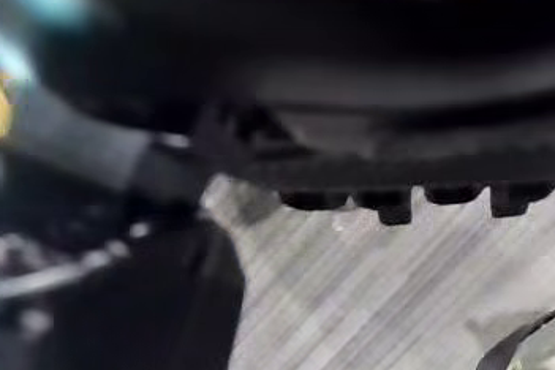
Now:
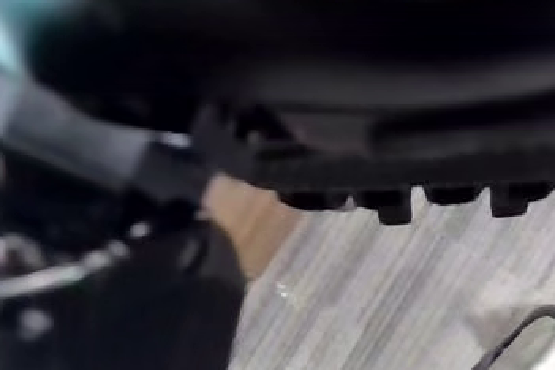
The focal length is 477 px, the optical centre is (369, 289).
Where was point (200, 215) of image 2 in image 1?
on the gripper
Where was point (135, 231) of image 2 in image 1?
on the gripper
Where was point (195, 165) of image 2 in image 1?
on the gripper
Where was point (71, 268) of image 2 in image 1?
on the gripper
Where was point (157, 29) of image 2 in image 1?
on the gripper
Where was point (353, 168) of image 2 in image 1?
on the gripper
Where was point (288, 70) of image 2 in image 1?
on the gripper
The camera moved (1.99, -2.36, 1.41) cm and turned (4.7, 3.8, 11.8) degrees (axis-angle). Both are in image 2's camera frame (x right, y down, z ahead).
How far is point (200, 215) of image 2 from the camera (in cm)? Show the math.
Same point in image 1: it moves with the camera, so can't triangulate
Estimated depth ≈ 5.3 cm
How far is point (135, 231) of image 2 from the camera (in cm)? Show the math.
Same point in image 1: it moves with the camera, so can't triangulate
Estimated depth ≈ 4.7 cm
